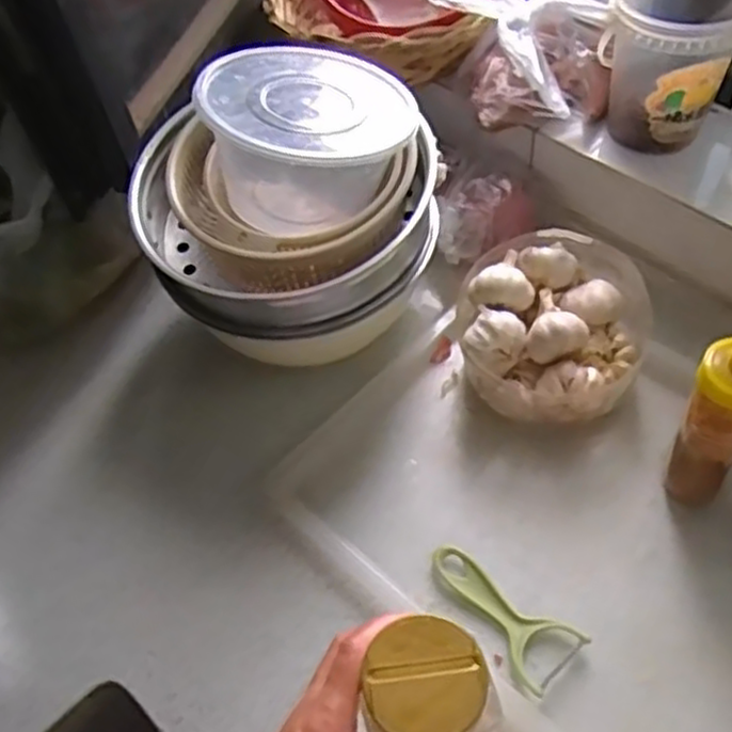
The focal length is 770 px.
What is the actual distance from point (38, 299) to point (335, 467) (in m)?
0.348

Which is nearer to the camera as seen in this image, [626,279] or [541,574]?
[541,574]

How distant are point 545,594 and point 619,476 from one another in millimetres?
129

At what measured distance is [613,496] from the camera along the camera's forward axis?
2.121 feet

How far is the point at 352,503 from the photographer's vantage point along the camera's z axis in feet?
2.150

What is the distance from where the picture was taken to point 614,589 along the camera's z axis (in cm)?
59.6

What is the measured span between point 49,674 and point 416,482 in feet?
1.068

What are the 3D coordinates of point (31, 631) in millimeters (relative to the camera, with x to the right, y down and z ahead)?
(-264, 210, 608)

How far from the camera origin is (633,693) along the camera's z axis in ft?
1.815

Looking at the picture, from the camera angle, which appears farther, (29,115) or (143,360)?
(143,360)

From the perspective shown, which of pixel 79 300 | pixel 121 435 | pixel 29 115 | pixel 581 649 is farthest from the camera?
pixel 79 300

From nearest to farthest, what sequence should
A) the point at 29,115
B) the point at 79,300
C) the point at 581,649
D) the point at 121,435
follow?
the point at 581,649
the point at 29,115
the point at 121,435
the point at 79,300

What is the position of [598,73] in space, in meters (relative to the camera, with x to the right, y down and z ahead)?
(0.217, -0.274, 0.719)

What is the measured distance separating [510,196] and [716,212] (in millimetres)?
192

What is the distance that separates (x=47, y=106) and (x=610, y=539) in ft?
1.895

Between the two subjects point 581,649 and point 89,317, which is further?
point 89,317

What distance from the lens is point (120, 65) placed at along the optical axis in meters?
0.679

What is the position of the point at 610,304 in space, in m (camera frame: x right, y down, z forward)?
(0.210, -0.053, 0.660)

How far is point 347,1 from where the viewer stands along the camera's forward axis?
817mm

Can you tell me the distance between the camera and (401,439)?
688 millimetres

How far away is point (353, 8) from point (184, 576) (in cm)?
60.5

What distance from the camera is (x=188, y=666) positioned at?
1.953 ft

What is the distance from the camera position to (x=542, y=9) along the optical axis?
712mm
